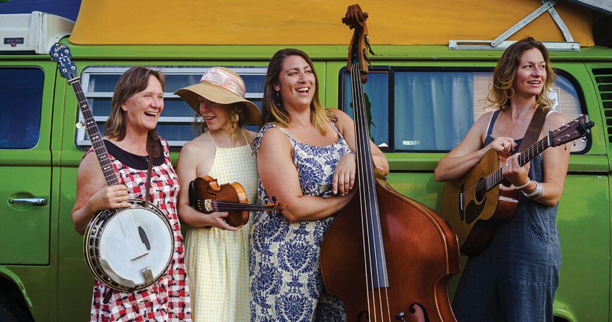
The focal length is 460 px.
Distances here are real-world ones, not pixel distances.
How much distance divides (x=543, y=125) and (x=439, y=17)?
4.03 feet

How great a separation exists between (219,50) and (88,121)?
1.32m

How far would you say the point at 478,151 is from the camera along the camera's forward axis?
2.70 metres

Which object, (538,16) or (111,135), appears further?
(538,16)

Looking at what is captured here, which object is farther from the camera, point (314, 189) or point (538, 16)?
point (538, 16)

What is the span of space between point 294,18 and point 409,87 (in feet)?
3.19

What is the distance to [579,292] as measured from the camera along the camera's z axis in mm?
2934

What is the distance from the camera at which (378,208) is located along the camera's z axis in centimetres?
216

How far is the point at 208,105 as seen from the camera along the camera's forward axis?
2736mm

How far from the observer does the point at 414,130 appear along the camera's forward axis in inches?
127

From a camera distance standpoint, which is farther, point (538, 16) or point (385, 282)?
point (538, 16)

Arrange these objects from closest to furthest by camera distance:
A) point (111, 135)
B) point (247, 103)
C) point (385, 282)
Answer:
point (385, 282)
point (111, 135)
point (247, 103)

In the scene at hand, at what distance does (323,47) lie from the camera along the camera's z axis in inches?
131

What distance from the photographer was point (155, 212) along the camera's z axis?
7.47ft

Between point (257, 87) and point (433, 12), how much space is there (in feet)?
4.54

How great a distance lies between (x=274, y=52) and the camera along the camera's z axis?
11.0 ft

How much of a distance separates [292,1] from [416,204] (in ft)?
6.52

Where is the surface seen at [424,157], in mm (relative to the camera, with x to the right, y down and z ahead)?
(806, -27, 3154)

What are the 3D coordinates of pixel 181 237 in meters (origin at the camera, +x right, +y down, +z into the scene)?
(-0.69, 0.43, 2.57)

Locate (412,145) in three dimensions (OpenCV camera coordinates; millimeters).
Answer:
(736, -106, 3203)

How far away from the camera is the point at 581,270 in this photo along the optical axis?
2943mm

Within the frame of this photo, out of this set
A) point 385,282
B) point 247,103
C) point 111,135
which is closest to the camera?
point 385,282

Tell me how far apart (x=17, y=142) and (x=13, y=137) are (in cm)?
6
